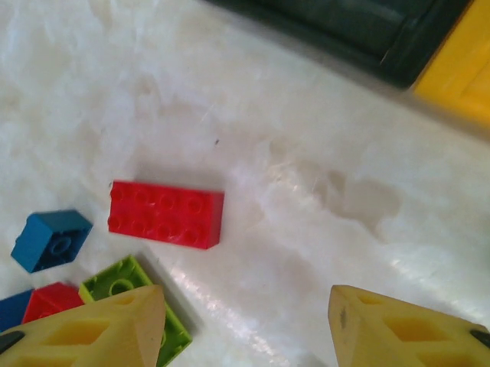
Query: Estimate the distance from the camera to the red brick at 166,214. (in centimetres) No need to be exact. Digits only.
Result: 17
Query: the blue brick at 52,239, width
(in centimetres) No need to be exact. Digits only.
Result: 4
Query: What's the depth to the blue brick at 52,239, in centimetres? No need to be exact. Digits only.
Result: 18
